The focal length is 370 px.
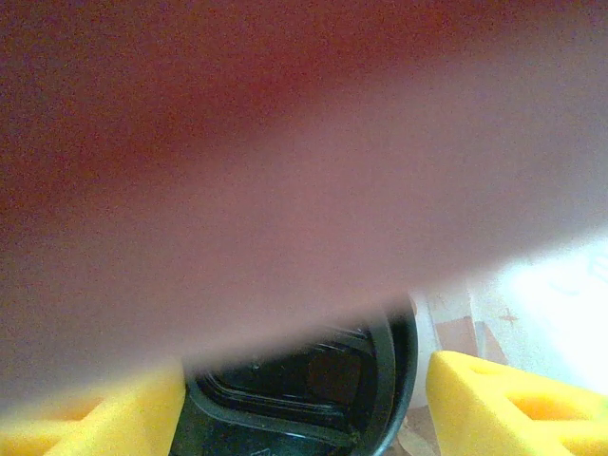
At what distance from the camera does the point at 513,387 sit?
71 millimetres

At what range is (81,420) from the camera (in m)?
0.06

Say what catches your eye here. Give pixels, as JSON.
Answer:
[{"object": "takeout coffee", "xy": [313, 385]}]

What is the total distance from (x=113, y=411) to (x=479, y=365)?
74 mm

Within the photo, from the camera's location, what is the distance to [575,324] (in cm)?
22.4

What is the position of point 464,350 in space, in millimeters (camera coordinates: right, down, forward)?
(101, 74, 227)

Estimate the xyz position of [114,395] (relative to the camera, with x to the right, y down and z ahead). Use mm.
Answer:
(-34, 30, 67)

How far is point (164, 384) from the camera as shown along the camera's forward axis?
0.09 meters

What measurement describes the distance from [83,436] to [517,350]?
0.24 metres

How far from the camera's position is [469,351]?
0.744ft

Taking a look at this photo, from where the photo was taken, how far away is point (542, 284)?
0.730ft

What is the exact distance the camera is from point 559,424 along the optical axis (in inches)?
2.32

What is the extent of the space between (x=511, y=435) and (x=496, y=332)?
0.626ft

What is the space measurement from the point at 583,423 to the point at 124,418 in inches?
3.03

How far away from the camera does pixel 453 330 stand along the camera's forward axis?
0.741ft
